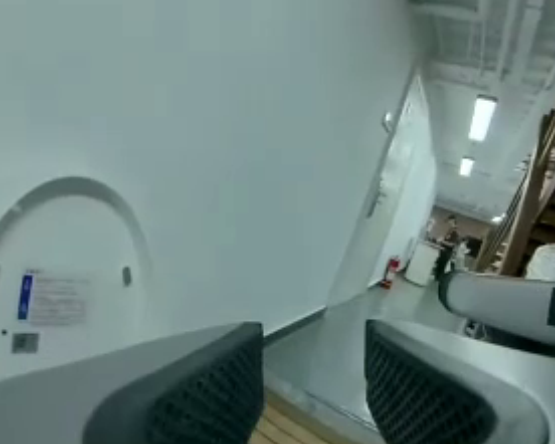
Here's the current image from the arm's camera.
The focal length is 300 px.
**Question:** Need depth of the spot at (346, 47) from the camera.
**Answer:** 1.150 m or so.

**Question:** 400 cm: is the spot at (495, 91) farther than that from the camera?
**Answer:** No

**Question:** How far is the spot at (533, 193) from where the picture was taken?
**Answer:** Roughly 2.205 m.

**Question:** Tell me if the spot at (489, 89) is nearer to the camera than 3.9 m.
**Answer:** Yes

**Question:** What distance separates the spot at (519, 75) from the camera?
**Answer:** Depth: 1.797 m.

